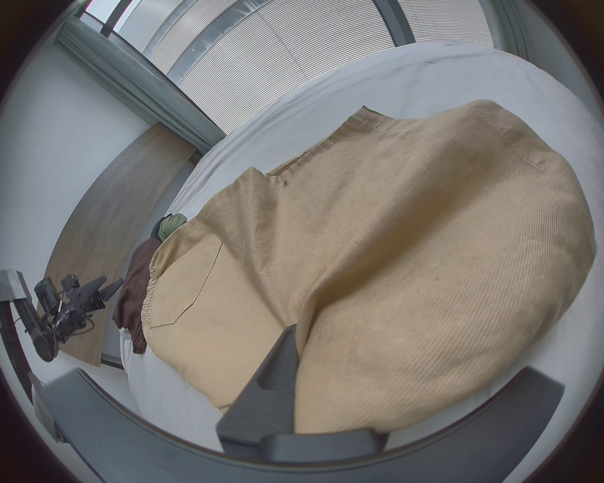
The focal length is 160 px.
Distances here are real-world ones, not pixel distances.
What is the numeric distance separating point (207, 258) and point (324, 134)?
0.246 meters

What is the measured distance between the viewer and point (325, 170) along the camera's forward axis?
178mm

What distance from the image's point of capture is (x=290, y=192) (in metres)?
0.192

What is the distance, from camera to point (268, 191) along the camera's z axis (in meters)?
0.200

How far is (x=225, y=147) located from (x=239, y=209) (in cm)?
67.5

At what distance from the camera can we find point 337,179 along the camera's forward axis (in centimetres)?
16.0

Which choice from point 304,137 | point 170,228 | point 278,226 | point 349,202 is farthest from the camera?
point 170,228

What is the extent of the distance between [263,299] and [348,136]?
221 millimetres

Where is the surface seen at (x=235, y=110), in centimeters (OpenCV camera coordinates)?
(-46.6, -91.9, 90.4)

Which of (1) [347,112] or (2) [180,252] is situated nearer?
(1) [347,112]

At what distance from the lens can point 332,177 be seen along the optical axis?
0.166 m

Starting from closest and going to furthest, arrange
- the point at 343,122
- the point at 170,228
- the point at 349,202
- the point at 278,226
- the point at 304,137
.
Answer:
the point at 349,202, the point at 278,226, the point at 343,122, the point at 304,137, the point at 170,228

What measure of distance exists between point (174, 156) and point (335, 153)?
127.1 cm

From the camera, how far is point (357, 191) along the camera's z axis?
0.138m

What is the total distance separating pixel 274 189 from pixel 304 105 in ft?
1.060

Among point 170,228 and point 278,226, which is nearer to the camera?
point 278,226

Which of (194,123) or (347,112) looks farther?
(194,123)

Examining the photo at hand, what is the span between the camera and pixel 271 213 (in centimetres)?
17.8

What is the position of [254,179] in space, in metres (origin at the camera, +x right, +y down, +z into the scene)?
(-0.061, -0.081, 0.202)

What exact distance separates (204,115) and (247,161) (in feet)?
3.604

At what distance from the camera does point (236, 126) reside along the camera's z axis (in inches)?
39.38

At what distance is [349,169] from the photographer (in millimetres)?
157

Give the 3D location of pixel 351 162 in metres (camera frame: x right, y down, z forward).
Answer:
(0.054, -0.084, 0.160)
